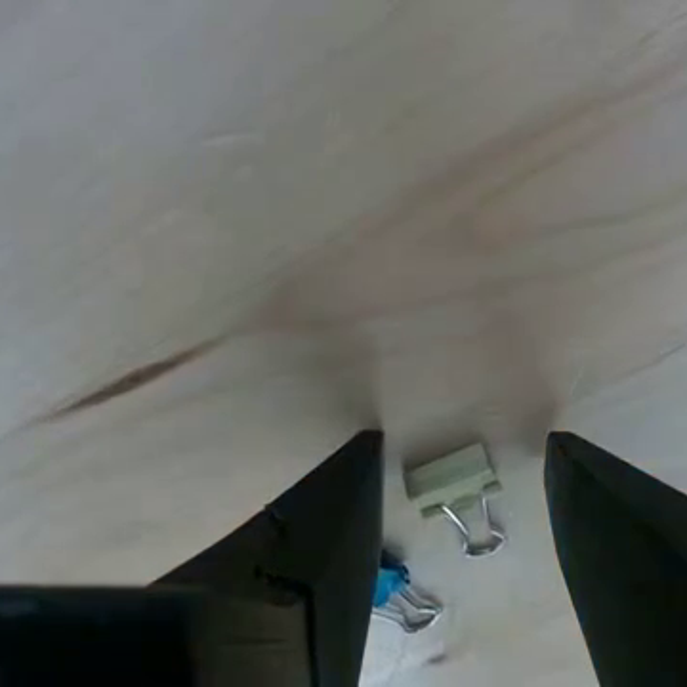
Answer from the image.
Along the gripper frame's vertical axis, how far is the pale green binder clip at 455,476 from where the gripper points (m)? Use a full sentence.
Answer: In the gripper frame, the vertical correction needed to align with the pale green binder clip at 455,476 is 0.001 metres down.
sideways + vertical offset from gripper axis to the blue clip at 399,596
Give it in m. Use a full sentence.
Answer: For a straight-on approach to the blue clip at 399,596, shift the end effector 0.008 metres left and 0.029 metres down.
